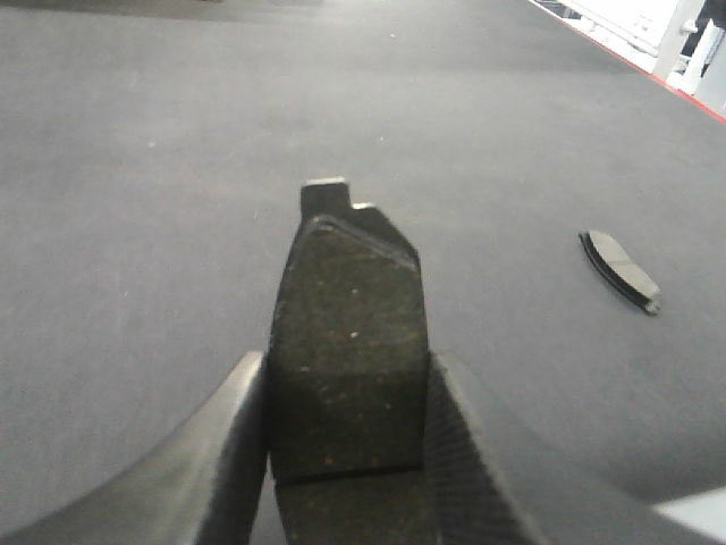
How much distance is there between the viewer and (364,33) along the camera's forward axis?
1.05m

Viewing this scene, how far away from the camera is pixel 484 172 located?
69.1cm

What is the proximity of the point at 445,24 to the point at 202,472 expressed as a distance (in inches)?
47.69

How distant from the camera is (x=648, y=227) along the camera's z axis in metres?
0.64

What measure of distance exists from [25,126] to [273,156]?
274mm

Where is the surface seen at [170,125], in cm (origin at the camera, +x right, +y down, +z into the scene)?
(-21.3, -14.7, 67.5)

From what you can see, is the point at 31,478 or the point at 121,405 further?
the point at 121,405

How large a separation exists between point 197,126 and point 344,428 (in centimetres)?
62.4

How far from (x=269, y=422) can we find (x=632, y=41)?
1.31m

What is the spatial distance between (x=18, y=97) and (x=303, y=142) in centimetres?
34.4

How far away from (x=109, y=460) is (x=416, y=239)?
1.089 ft

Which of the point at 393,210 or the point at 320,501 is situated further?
the point at 393,210

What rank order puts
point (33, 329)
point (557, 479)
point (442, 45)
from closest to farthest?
point (557, 479), point (33, 329), point (442, 45)

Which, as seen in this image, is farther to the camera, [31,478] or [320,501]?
[31,478]

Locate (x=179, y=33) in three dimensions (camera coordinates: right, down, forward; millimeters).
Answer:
(-273, -348, 915)

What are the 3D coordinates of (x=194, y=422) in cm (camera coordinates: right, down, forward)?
(-2.5, 2.8, 9.2)

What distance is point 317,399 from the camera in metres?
0.11

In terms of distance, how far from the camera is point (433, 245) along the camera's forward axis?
0.56 m

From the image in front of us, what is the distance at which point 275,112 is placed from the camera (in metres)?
0.74

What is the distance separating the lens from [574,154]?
76.3cm

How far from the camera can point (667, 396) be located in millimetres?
451

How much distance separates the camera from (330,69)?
88.5 cm

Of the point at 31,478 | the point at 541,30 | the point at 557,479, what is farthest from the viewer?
the point at 541,30
